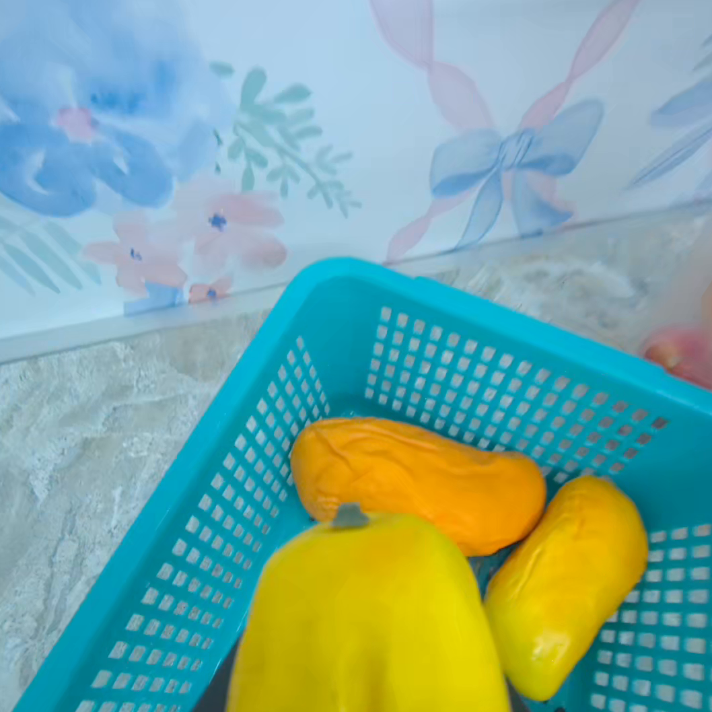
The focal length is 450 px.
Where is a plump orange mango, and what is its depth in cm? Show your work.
Pixel: (373, 464)
Edge pixels: (291, 455), (539, 514)
Span in pixels = √((539 − 291)² + (514 − 455)²) = 255 px
Actual span ≈ 15.0 cm
Distance = focal length × actual span / span in pixels = 450 × 15.0 / 255 = 26.5 cm
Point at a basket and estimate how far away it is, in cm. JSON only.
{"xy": [678, 699], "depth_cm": 20.4}
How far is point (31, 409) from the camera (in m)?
0.330
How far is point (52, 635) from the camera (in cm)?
26.3
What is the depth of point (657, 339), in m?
0.267
